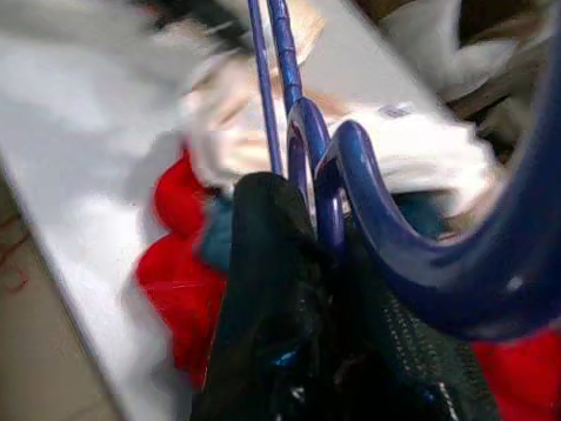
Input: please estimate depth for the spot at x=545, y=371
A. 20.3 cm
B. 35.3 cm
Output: B
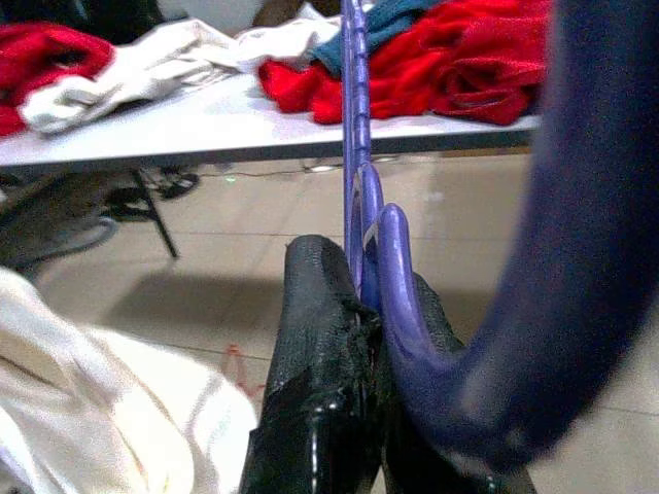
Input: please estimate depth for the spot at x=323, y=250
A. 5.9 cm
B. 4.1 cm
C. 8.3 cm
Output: C
